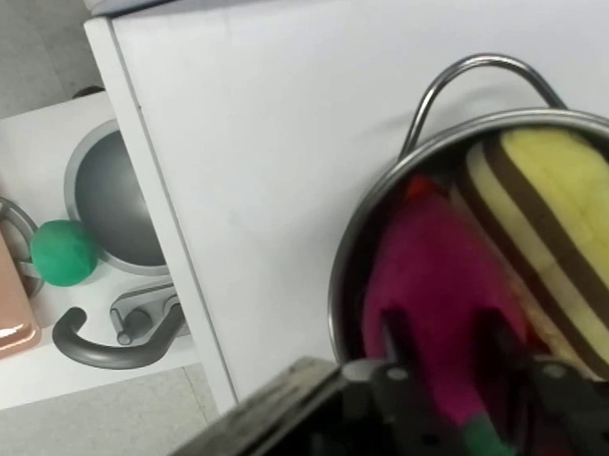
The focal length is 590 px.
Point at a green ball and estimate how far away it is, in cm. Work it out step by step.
Position in the image: (62, 246)
Endpoints: (44, 223), (81, 281)
Apparent span = √((81 − 44)² + (281 − 223)²) = 69 px
True span ≈ 6.6 cm
Depth = focal length × true span ÷ apparent span = 590 × 6.6 ÷ 69 = 56.4 cm
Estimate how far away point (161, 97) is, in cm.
22.3
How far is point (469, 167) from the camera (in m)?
0.184
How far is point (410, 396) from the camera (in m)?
0.112
